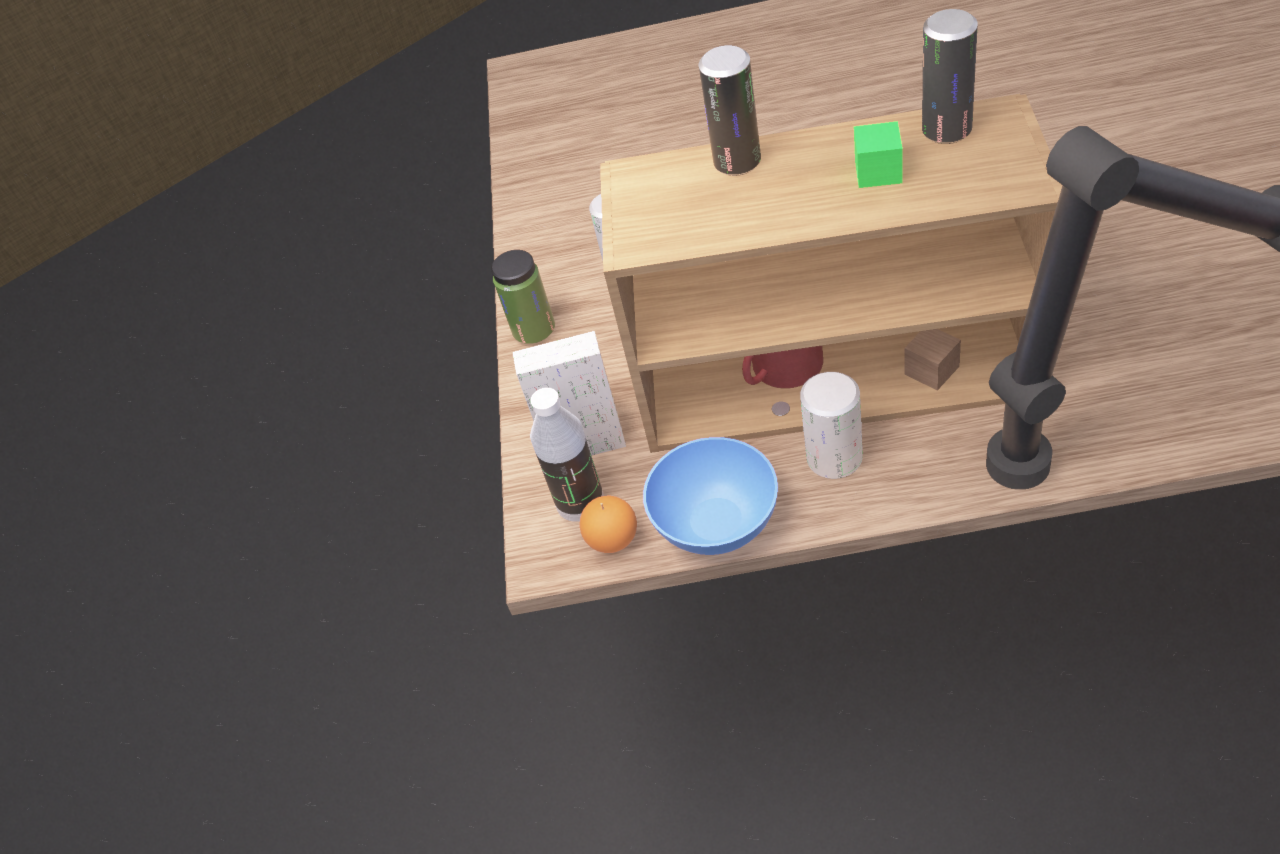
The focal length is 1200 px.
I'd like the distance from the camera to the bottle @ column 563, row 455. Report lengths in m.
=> The range from the camera to the bottle @ column 563, row 455 is 1.34 m.
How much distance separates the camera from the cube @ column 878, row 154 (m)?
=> The range from the camera to the cube @ column 878, row 154 is 1.24 m.
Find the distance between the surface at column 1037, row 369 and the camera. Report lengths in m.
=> The z-distance from the camera to the surface at column 1037, row 369 is 1.23 m.
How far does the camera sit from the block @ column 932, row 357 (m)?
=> From the viewpoint of this photo, the block @ column 932, row 357 is 1.43 m away.
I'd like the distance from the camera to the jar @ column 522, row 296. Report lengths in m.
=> The distance between the lens and the jar @ column 522, row 296 is 1.57 m.
